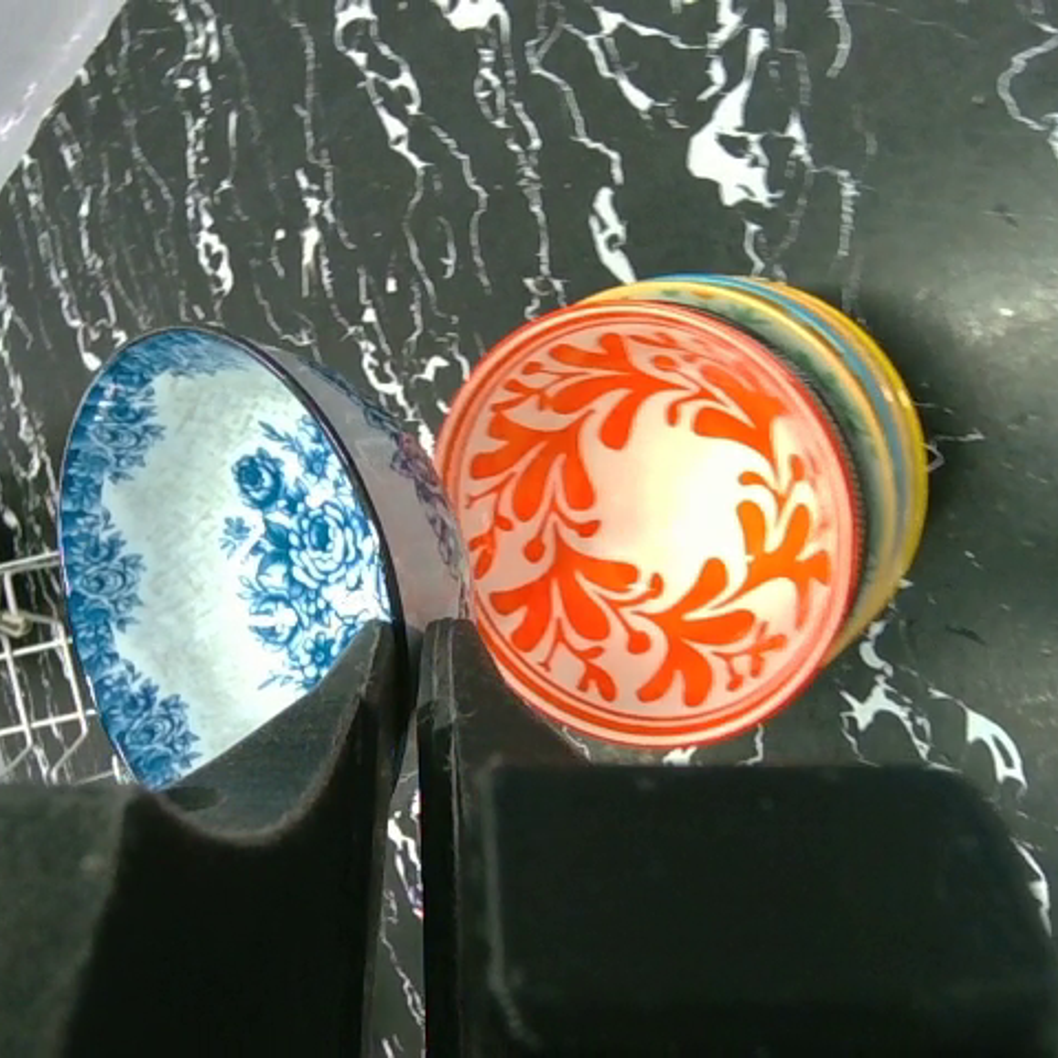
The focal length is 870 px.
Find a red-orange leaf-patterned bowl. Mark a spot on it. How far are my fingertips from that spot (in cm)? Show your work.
Where the fingertips would meet: at (414, 635), depth ≈ 14.9 cm
Red-orange leaf-patterned bowl: at (649, 486), depth ≈ 25.7 cm
Forward = object depth − fingertip depth = 25.7 − 14.9 = 10.8 cm
Right of the fingertips ≈ 6.4 cm
Down from the fingertips ≈ -3.2 cm
Distance = √(forward² + right² + down²) = √(10.8² + 6.4² + (-3.2)²) = 13.0 cm
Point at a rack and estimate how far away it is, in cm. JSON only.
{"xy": [16, 715], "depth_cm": 82.4}
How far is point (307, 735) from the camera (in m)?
0.091
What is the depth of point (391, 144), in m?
0.407
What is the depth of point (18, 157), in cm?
65.7
